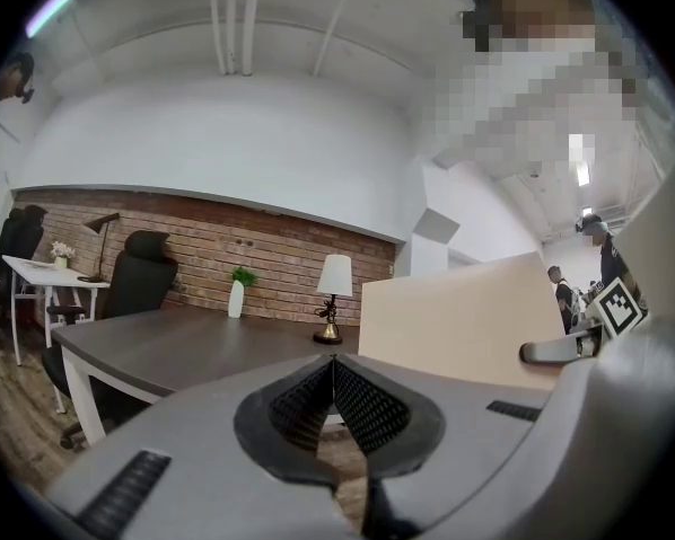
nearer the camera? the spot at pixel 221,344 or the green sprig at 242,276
spot at pixel 221,344
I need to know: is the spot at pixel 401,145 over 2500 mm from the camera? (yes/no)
No
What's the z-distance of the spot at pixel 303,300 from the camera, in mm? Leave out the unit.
1092
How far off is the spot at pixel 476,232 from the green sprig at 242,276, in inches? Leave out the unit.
90.8
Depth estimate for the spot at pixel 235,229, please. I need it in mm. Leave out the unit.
993
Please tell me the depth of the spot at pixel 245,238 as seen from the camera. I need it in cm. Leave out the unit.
101.1
